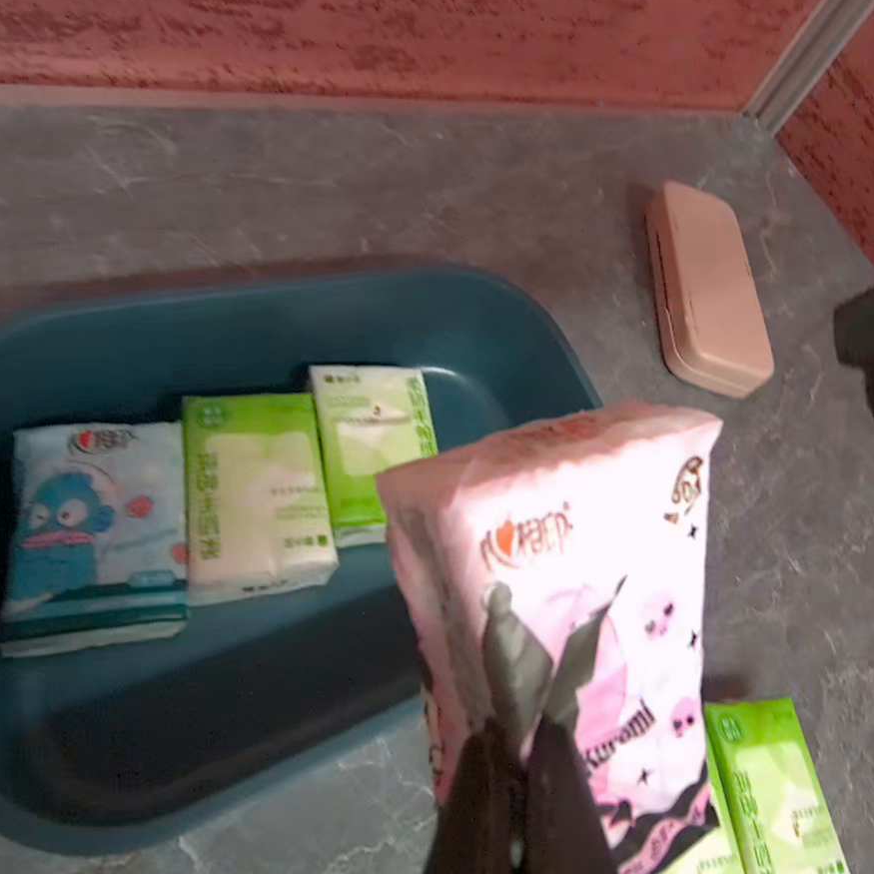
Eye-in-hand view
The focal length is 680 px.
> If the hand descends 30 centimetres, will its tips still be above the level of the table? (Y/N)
N
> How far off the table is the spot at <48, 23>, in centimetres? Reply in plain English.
Measured up from the table, the spot at <48, 23> is at 1.5 centimetres.
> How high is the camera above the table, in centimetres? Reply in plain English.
The lens's height over the table is 28.6 centimetres.
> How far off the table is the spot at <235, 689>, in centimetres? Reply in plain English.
The spot at <235, 689> is 0.0 centimetres above the table.
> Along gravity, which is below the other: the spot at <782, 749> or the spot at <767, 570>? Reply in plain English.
Of the spot at <782, 749> and the spot at <767, 570>, the spot at <767, 570> is lower.
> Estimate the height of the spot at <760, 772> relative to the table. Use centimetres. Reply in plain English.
Measured up from the table, the spot at <760, 772> is at 2.8 centimetres.
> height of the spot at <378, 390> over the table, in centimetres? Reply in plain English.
The spot at <378, 390> is 3.1 centimetres above the table.
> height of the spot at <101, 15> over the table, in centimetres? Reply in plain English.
Relative to the table, the height of the spot at <101, 15> is 2.2 centimetres.
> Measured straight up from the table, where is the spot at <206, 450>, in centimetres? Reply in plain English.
The spot at <206, 450> is 3.2 centimetres above the table.
